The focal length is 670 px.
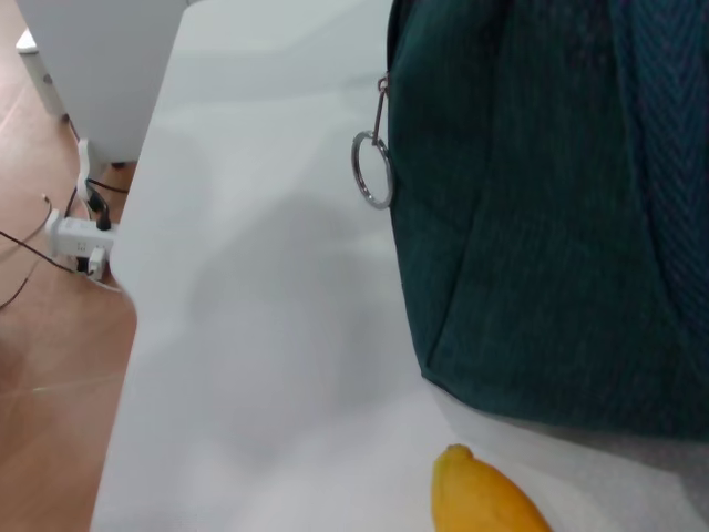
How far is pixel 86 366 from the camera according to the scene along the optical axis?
145.6cm

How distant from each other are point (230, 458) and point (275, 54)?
14.20 inches

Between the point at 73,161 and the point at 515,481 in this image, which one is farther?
the point at 73,161

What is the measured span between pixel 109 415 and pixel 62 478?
14.4cm

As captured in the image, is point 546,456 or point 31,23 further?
point 31,23

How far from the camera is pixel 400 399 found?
291 mm

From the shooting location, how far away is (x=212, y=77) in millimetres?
524

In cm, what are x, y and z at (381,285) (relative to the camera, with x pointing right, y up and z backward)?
(1.0, -0.9, -34.1)

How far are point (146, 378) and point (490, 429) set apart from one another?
0.518ft

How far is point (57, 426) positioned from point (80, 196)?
0.68m

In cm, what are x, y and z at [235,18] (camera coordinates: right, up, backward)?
(-11.2, 22.1, -59.7)

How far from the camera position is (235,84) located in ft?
1.68

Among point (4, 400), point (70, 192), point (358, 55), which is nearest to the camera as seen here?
point (358, 55)

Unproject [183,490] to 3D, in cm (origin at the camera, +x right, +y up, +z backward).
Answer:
(-7.2, -8.9, -27.2)

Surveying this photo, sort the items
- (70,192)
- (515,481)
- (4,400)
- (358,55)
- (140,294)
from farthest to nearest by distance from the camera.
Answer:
1. (70,192)
2. (4,400)
3. (358,55)
4. (140,294)
5. (515,481)

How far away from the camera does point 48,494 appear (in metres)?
1.24

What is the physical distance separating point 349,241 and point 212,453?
0.14 m

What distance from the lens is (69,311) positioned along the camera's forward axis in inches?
62.24

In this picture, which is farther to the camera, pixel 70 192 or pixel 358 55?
pixel 70 192

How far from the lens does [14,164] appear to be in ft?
6.83

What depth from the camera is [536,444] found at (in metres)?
0.27

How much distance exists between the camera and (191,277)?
0.36 metres

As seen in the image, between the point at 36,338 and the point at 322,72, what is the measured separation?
127.4 centimetres
